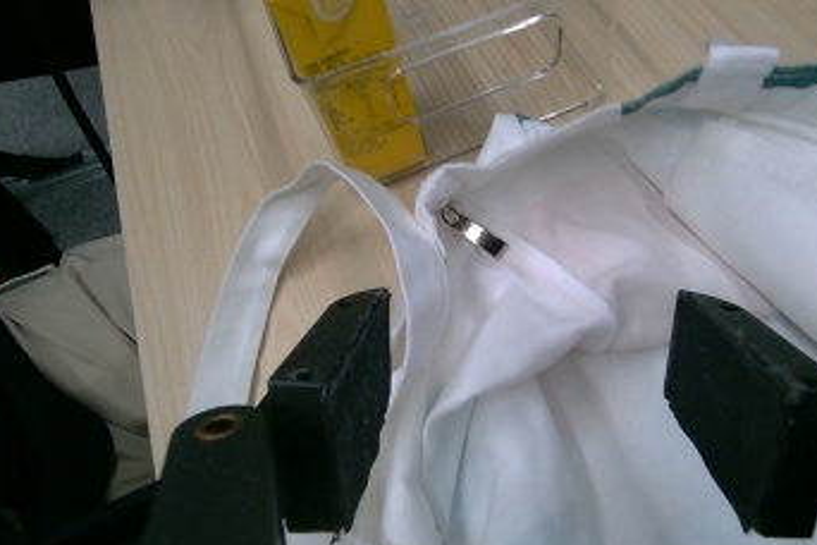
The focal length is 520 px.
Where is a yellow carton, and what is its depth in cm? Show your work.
Position in the image: (338, 32)
Edge pixels: (311, 96), (394, 61)
Size in pixels = √((394 - 311)² + (96 - 61)²) = 90 px
Actual size ≈ 3.8 cm
Depth = focal length × actual size / size in pixels = 520 × 3.8 / 90 = 22.0 cm
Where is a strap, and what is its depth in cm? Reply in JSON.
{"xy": [225, 374], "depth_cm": 23.2}
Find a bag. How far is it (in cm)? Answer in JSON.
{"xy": [770, 187], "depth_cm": 20.8}
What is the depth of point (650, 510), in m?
0.20
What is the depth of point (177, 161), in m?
0.31
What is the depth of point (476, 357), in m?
0.19
